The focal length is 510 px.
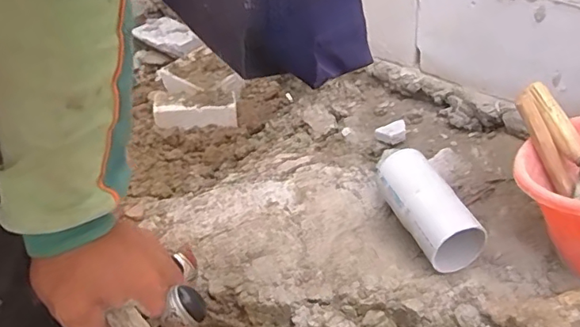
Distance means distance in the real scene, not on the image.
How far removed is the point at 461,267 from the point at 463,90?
426 mm

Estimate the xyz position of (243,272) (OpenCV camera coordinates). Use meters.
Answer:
(-0.069, 0.169, 0.798)

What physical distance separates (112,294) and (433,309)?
43.3 centimetres

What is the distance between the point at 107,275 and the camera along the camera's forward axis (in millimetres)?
385

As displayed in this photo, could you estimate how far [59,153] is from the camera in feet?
1.138

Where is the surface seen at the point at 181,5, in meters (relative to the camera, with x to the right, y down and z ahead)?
(-0.034, -0.051, 0.174)

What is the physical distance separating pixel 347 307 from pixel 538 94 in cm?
40.1

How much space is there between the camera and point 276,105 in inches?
55.88

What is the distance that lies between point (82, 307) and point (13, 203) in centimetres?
8.6

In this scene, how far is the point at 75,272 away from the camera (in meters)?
0.382

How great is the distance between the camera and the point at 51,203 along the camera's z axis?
1.222ft

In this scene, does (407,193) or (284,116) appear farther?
(284,116)

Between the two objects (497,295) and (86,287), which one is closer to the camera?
(86,287)

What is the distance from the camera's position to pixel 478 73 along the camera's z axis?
95.9cm

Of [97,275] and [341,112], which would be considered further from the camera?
[341,112]

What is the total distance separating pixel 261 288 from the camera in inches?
30.61

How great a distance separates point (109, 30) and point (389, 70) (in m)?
0.868

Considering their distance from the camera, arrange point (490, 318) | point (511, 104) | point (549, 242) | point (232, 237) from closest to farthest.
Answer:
1. point (490, 318)
2. point (549, 242)
3. point (232, 237)
4. point (511, 104)

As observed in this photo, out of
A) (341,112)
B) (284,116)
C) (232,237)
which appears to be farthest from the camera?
(284,116)

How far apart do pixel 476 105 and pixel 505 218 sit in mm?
277

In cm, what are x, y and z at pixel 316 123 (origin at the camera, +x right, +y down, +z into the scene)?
(5.9, -8.2, 108.8)

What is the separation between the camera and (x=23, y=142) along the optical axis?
1.130ft

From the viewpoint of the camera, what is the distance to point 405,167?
0.804 meters
